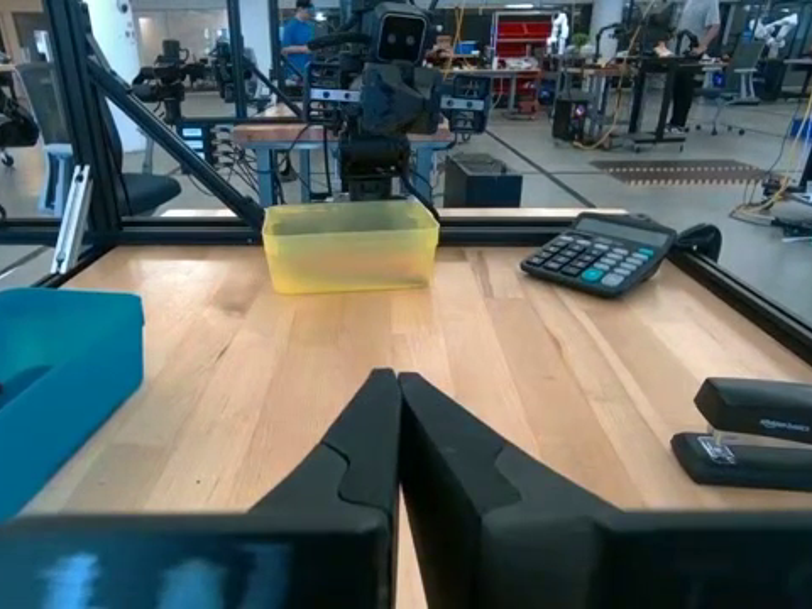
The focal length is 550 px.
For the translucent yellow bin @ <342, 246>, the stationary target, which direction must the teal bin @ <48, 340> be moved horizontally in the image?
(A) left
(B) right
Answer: (B) right
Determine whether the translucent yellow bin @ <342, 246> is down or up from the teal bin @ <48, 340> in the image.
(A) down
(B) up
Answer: (B) up
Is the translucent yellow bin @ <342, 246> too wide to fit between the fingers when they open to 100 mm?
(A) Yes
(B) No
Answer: (A) Yes
